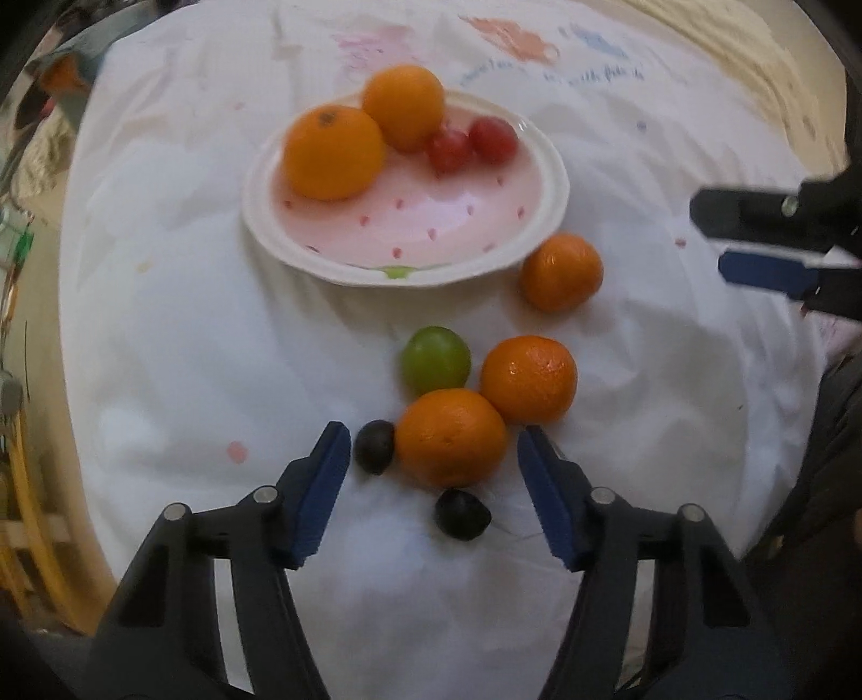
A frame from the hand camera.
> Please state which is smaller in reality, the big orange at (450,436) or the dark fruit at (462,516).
The dark fruit
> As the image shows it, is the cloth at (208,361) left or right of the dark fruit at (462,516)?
Left
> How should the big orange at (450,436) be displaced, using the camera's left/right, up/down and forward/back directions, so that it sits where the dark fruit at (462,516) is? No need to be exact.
1 cm to the right, then 3 cm down, then 0 cm forward
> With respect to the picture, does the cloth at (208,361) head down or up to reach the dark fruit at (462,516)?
Down
